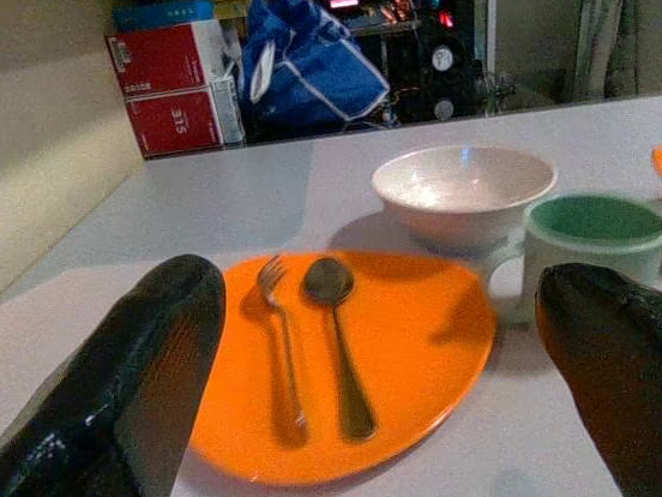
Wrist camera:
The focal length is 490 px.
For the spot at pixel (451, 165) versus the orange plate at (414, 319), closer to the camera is the orange plate at (414, 319).
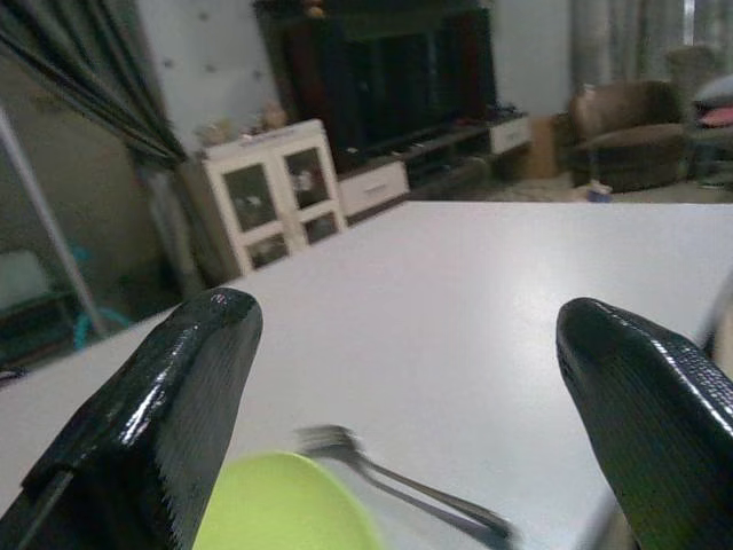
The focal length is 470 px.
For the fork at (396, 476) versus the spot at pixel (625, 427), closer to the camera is the spot at pixel (625, 427).
